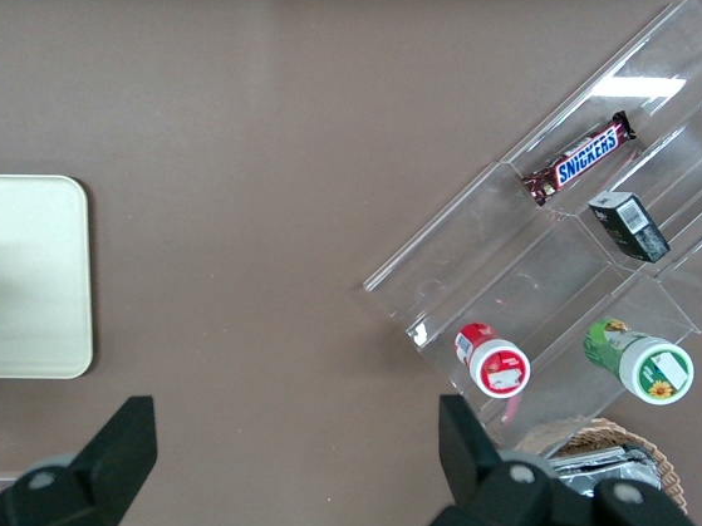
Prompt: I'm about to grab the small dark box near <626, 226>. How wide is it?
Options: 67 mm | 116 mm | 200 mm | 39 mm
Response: 39 mm

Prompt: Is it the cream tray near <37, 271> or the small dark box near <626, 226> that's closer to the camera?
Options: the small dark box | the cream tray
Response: the small dark box

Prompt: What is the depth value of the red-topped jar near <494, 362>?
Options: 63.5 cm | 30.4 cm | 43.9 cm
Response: 43.9 cm

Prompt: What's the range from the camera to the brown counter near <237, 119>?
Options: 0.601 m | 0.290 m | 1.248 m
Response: 0.601 m

